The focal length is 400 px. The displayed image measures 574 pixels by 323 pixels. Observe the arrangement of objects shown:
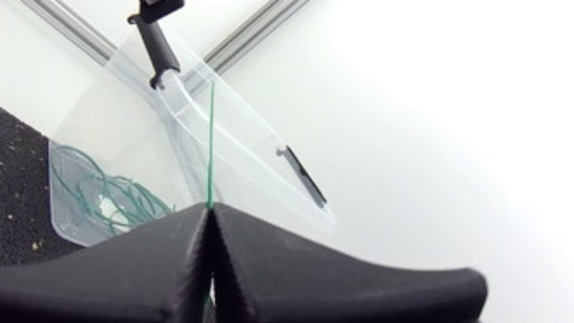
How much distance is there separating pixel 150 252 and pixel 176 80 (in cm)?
21.0

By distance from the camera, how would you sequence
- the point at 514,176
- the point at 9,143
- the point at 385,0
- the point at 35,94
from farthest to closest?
the point at 385,0, the point at 514,176, the point at 35,94, the point at 9,143

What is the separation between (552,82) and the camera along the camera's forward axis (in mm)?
495

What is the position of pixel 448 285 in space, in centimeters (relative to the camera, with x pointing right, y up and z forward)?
(2.0, -1.6, 4.4)

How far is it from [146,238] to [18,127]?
36.1 centimetres

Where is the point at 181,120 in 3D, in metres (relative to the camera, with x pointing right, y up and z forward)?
(-0.069, 0.026, 0.251)

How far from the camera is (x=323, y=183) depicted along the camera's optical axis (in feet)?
2.059

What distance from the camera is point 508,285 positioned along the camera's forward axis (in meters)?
0.427

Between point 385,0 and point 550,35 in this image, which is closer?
point 550,35

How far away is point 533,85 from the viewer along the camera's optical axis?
51.1 cm

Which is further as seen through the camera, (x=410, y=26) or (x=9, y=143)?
(x=410, y=26)

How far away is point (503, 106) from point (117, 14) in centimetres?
70.9

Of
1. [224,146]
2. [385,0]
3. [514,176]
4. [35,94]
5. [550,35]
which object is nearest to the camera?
[224,146]

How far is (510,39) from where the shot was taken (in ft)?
1.831

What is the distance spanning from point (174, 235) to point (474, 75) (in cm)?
60.9

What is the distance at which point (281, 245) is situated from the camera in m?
0.071

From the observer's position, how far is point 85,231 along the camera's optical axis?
1.099 feet

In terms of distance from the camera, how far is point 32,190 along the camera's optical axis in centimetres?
30.3

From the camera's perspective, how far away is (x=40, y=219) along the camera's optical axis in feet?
0.959

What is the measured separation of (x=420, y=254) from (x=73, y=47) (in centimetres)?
66.9

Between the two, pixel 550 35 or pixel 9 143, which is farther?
pixel 550 35

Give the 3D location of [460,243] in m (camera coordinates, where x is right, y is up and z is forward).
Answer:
(0.233, -0.114, 0.485)

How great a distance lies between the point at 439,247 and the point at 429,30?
0.376 metres
